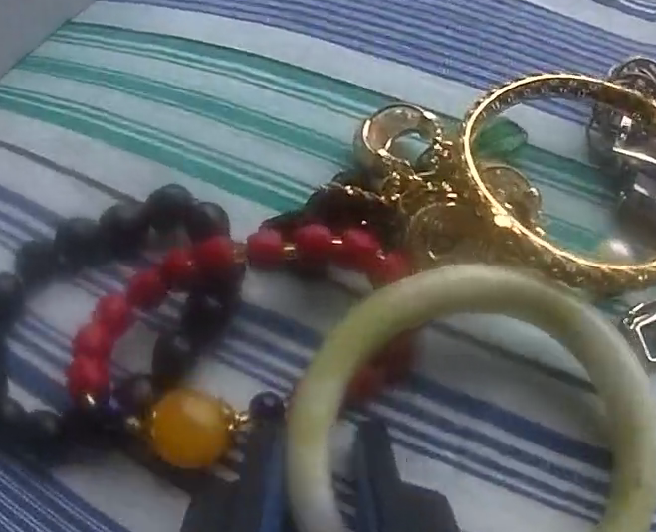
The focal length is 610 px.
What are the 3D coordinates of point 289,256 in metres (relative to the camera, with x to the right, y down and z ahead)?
(-0.009, -0.002, 0.144)

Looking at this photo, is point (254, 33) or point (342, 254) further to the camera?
point (254, 33)

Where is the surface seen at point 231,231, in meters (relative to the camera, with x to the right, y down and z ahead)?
(-0.025, -0.009, 0.159)

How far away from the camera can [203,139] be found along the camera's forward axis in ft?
0.58

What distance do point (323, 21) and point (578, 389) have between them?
144 mm

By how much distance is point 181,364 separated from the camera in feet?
0.44

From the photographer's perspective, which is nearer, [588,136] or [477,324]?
[477,324]

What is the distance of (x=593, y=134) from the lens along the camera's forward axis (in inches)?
6.51

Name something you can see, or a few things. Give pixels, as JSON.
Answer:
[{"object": "black bead bracelet", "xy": [69, 304]}, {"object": "red bead bracelet", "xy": [228, 274]}, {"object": "pale green bangle", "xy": [477, 414]}, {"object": "gold bangle", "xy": [596, 185]}]

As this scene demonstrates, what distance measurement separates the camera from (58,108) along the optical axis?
0.19 metres

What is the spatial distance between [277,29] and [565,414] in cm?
15.2

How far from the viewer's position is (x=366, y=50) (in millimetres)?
190

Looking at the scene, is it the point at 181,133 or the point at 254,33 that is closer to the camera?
the point at 181,133

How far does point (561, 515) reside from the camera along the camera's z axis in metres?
0.12

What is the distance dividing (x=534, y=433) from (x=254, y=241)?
78mm

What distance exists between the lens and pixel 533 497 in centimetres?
12.0

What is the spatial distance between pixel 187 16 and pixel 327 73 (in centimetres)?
6.4

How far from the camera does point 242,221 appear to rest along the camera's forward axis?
0.16 meters
